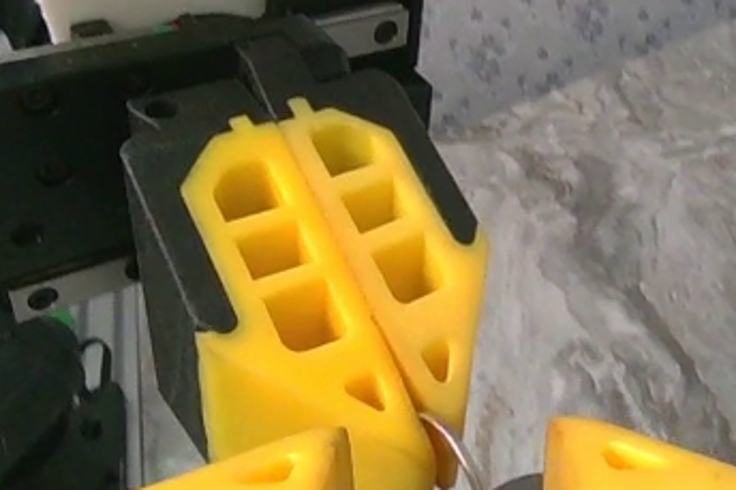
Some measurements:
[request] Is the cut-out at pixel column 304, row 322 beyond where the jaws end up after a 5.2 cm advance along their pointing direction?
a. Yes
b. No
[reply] b.
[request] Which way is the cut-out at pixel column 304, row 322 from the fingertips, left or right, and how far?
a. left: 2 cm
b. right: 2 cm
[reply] a.
